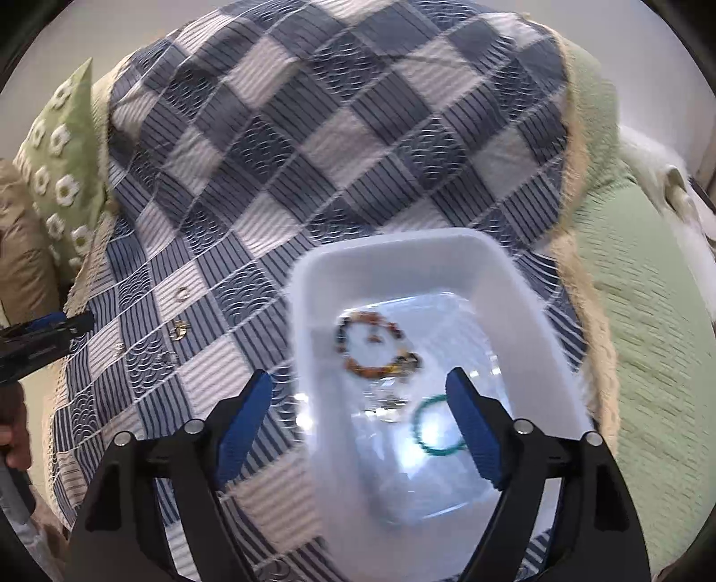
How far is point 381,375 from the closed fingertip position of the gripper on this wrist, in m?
0.13

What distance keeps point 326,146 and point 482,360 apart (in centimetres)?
29.6

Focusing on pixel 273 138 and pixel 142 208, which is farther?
pixel 142 208

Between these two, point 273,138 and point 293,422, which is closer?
point 293,422

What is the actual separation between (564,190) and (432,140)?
0.18 meters

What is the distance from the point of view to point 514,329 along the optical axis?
0.756 feet

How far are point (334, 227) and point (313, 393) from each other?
23.7 cm

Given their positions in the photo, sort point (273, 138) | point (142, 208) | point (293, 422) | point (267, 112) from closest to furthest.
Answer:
point (293, 422)
point (267, 112)
point (273, 138)
point (142, 208)

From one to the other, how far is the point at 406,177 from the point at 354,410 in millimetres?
262

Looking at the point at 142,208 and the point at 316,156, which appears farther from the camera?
the point at 142,208

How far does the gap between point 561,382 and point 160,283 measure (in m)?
0.48

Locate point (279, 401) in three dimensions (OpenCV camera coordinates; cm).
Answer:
(-7.2, 9.8, 23.9)

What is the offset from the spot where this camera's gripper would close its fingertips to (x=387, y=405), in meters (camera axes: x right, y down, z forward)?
(0.028, 0.061, 0.106)

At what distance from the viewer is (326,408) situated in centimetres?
19.1

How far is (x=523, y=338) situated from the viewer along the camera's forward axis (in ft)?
0.72

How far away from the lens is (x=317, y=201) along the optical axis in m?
0.34

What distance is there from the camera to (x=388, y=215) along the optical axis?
34.0 cm

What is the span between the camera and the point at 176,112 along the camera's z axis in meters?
0.25

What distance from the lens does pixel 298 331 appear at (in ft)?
0.68

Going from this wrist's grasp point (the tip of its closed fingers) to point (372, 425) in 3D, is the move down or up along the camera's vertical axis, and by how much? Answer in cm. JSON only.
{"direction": "down", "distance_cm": 7.6}

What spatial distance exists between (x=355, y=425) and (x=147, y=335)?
28.1cm

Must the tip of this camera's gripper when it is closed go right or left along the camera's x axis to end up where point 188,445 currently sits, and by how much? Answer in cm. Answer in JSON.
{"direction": "left", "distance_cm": 4.9}

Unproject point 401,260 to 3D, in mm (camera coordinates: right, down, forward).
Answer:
(46, -38, 274)

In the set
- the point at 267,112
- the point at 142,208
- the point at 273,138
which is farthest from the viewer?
the point at 142,208

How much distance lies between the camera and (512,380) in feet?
0.75

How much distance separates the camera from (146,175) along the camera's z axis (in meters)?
0.30

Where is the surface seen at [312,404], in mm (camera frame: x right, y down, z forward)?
(-29, 72, 174)
